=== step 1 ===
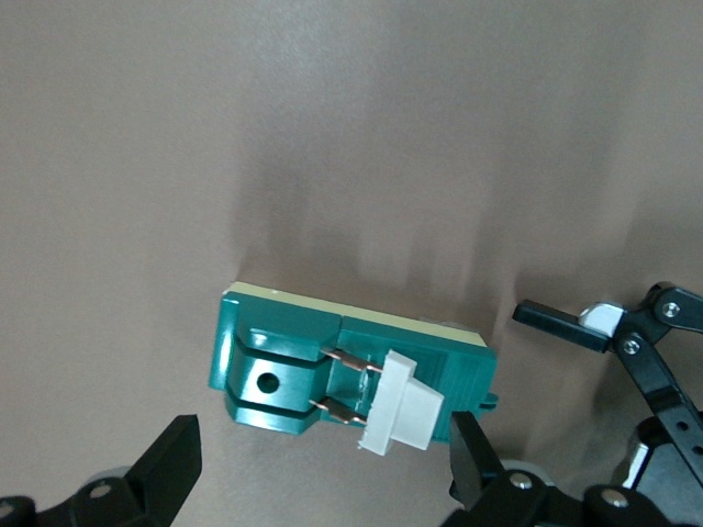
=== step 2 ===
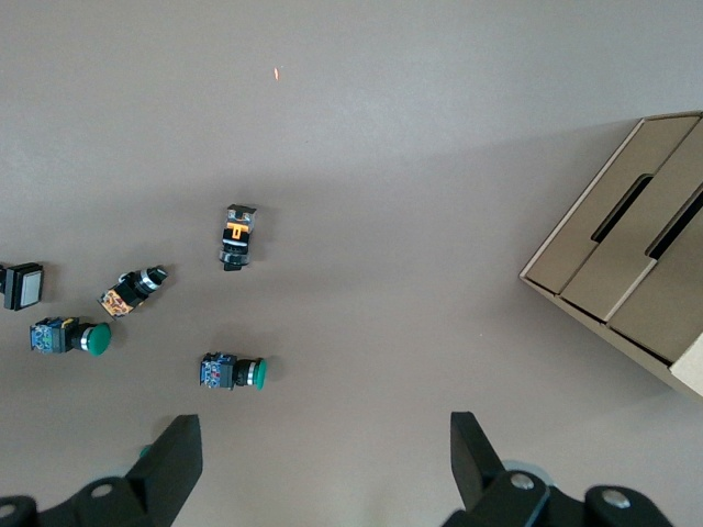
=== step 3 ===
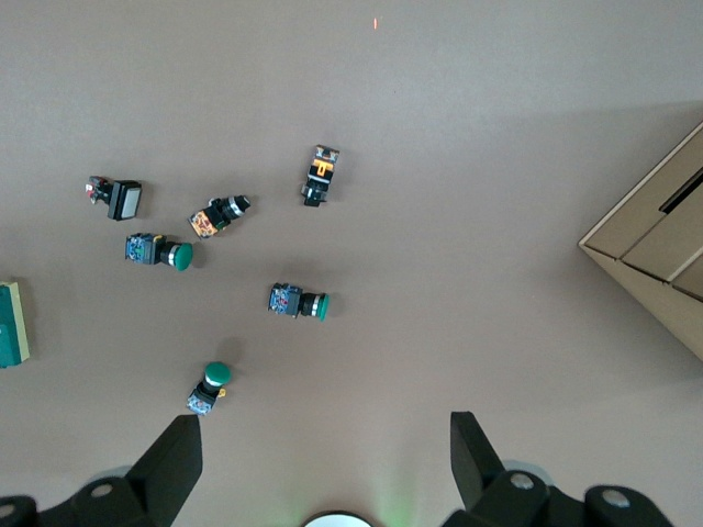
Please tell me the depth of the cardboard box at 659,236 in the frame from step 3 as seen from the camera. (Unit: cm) 45.6
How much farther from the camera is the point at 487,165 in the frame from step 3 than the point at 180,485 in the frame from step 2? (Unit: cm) 41.3
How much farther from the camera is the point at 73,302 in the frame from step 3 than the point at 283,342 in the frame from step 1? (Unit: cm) 44.9
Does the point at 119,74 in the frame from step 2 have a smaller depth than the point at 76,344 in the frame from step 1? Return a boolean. false
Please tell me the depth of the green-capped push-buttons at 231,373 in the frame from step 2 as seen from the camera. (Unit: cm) 53.1
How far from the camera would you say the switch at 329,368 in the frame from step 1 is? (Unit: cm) 16.8
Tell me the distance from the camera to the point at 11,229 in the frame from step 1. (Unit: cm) 19.3
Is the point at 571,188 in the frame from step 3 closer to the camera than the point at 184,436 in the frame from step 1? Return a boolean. false
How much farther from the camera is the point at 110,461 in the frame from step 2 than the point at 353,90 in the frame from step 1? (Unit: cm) 39.8
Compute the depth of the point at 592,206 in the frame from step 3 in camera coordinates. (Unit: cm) 55.7
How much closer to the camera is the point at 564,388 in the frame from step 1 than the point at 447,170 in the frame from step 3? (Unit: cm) 34.3
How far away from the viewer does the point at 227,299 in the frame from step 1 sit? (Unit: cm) 17.2
